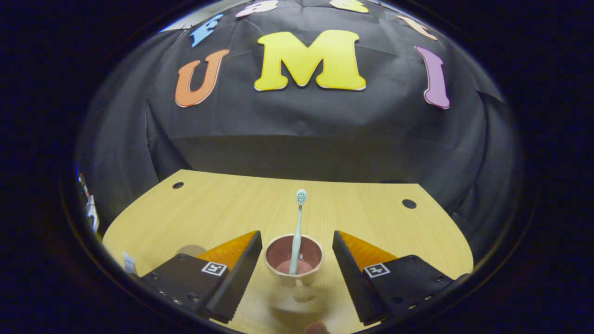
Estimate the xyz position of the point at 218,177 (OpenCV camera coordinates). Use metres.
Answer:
(-0.330, 0.031, 0.555)

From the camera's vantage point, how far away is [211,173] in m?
0.588

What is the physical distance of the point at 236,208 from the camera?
1.236ft

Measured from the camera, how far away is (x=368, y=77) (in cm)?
34.6

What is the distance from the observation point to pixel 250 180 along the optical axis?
538 mm

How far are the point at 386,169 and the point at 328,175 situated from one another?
21.8 centimetres

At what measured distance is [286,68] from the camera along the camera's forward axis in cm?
39.1

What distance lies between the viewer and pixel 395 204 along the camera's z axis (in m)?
0.378

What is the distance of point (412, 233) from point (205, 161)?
80.6 cm

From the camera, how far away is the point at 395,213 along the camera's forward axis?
0.339m

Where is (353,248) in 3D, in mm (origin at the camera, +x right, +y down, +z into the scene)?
(47, 74, 103)

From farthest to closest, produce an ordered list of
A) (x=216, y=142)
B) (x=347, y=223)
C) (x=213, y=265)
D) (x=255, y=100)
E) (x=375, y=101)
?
(x=216, y=142) > (x=255, y=100) > (x=375, y=101) > (x=347, y=223) > (x=213, y=265)

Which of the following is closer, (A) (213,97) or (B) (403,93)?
(B) (403,93)

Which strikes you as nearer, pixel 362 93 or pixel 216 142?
pixel 362 93

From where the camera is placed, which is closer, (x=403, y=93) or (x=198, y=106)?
(x=403, y=93)

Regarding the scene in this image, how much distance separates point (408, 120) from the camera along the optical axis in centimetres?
37.0

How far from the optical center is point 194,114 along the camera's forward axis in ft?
1.586

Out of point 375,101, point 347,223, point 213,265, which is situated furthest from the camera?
point 375,101

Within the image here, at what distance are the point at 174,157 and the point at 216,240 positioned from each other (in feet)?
2.129

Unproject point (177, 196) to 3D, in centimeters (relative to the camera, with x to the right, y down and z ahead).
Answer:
(-42.1, 10.2, 39.0)

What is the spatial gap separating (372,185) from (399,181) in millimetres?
131

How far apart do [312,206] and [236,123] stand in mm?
413

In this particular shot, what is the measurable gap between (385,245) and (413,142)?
15.79 inches
